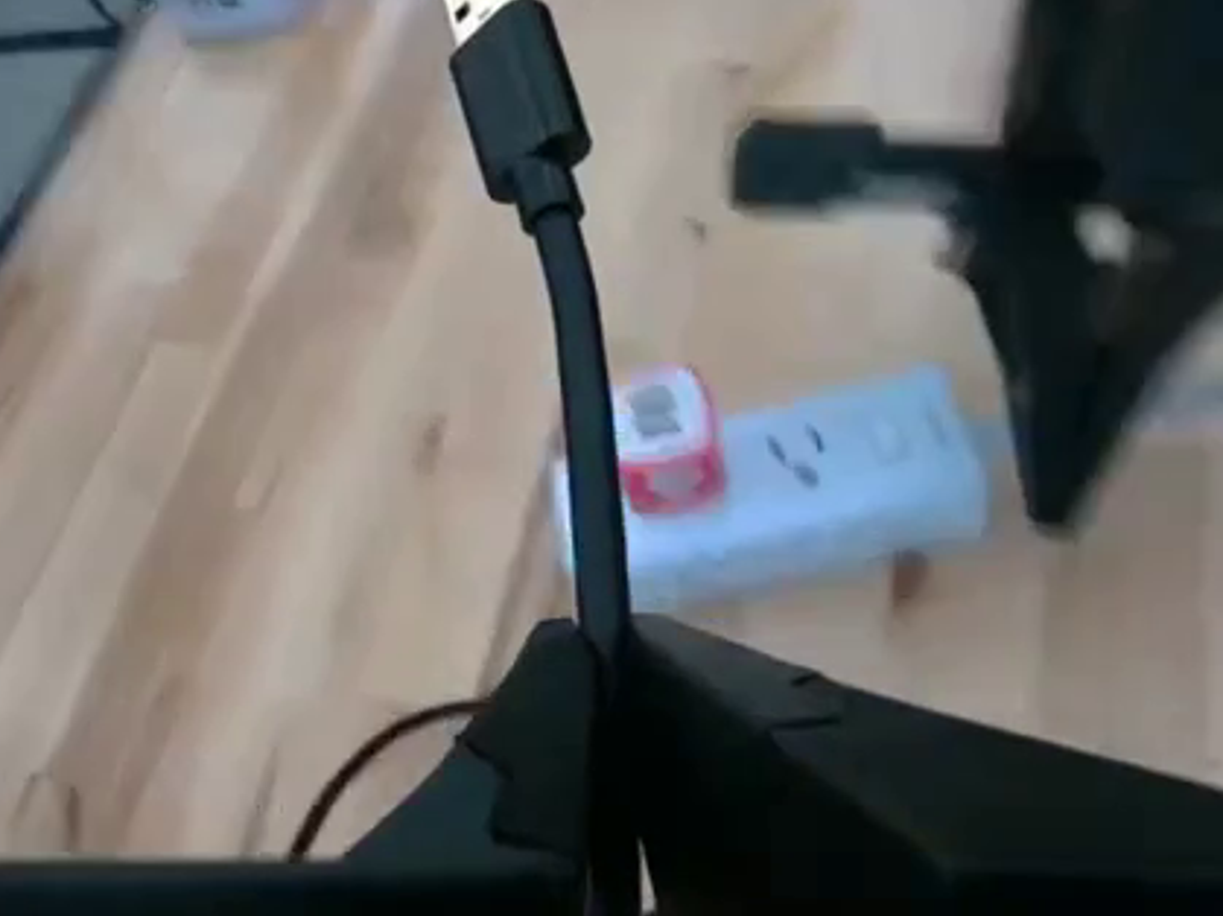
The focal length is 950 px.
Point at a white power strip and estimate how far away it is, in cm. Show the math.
Location: (856, 485)
Edges: (779, 407), (818, 572)
Apparent span = sqrt((818 - 779)**2 + (572 - 407)**2) = 170 px
True span ~ 5.5 cm
Depth = focal length * true span / apparent span = 950 * 5.5 / 170 = 30.7 cm
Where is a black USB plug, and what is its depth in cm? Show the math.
Location: (512, 83)
Edges: (461, 108), (567, 76)
Apparent span = sqrt((567 - 461)**2 + (108 - 76)**2) = 111 px
True span ~ 1.4 cm
Depth = focal length * true span / apparent span = 950 * 1.4 / 111 = 12.0 cm
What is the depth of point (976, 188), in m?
0.223
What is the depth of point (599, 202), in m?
0.428
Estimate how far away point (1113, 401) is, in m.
0.228
